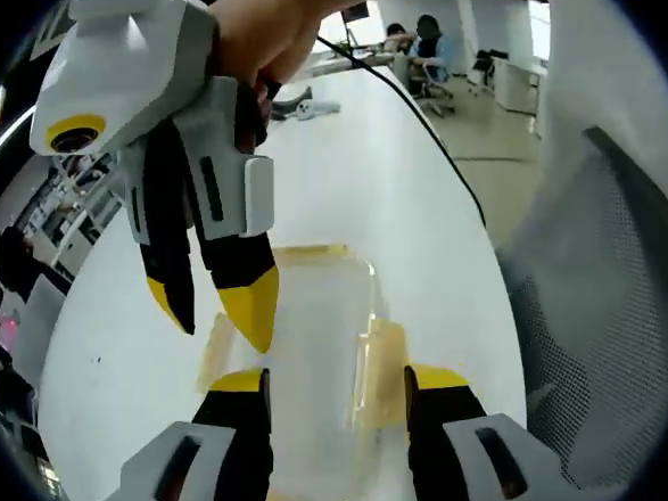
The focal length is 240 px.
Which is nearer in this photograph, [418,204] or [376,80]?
[418,204]

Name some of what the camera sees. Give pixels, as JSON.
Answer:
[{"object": "clear rectangular plastic food container", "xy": [310, 376]}]

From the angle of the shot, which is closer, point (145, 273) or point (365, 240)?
point (365, 240)

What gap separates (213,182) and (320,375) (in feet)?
0.562

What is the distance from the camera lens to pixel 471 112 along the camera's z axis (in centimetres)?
239.8

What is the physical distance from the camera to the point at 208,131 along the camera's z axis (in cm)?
7.2

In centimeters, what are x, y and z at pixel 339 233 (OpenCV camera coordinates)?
(0.7, -2.0, 28.9)

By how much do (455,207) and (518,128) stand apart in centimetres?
302.5

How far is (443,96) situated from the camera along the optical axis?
2908 millimetres

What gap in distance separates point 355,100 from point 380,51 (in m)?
2.809

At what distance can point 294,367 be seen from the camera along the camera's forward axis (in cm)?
19.5

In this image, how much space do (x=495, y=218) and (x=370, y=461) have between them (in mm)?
1554

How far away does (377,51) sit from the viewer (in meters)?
2.392

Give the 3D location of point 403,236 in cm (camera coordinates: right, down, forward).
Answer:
(7.8, -1.6, 26.3)

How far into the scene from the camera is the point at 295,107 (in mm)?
671

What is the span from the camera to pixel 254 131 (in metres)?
0.091

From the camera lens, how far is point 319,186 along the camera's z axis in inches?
14.58

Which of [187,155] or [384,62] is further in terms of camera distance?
[384,62]
